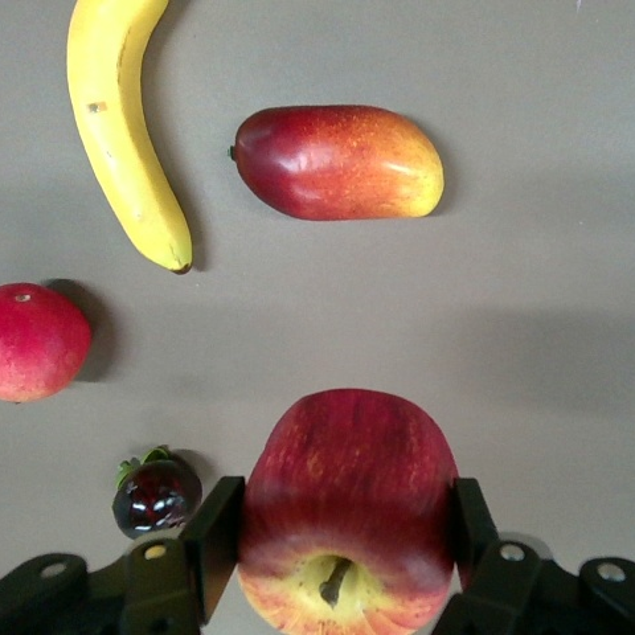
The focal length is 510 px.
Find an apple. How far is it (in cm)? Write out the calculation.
Pixel: (344, 541)
Edges: (242, 508), (449, 515)
Size in the image = sqrt((449 - 242)^2 + (515 - 508)^2) = 207 px
Physical size: about 5.7 cm
Distance = focal length * physical size / size in the image = 510 * 5.7 / 207 = 14.0 cm
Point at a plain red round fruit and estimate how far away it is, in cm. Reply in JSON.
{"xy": [21, 343], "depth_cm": 32.1}
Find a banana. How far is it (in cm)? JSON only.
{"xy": [109, 33], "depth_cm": 29.2}
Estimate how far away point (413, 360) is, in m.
0.356
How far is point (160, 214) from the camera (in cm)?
32.0
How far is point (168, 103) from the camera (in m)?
0.330
